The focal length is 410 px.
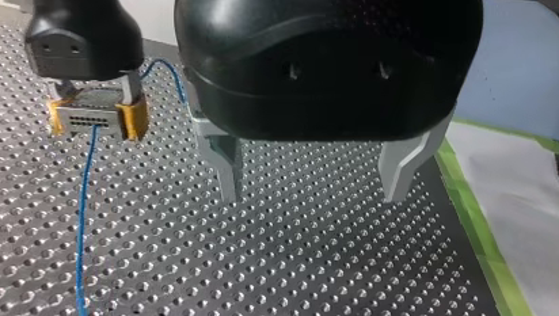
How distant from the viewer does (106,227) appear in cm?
37.5

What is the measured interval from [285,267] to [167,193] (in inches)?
5.67

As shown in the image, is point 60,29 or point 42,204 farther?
point 42,204

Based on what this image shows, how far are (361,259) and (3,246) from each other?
32.6cm

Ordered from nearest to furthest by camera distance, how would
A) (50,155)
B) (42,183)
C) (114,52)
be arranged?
(114,52) → (42,183) → (50,155)

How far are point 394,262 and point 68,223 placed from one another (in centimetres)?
32.3

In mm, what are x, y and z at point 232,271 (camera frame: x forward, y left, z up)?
(374, 43, -104)

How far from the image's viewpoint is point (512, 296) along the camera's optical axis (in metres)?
0.45

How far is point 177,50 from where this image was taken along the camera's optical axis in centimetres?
68.2

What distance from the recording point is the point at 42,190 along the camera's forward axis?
391 mm

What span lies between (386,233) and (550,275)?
0.22 metres

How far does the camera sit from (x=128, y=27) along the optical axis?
0.29 meters

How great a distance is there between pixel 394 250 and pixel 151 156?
0.29 m

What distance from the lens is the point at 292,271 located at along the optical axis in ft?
1.29

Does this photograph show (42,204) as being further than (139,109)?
Yes

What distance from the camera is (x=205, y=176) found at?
463 millimetres

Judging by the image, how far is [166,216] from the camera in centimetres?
40.4

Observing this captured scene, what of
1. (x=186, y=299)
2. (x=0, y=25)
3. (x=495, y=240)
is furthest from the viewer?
(x=0, y=25)

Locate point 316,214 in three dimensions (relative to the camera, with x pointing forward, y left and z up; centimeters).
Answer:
(46.4, -4.2, -6.4)

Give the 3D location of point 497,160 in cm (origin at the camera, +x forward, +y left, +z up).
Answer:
(70.2, -36.9, -0.5)

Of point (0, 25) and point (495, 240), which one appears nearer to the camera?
point (495, 240)

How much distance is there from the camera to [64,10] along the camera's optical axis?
0.839 ft

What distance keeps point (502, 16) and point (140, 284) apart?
1055mm
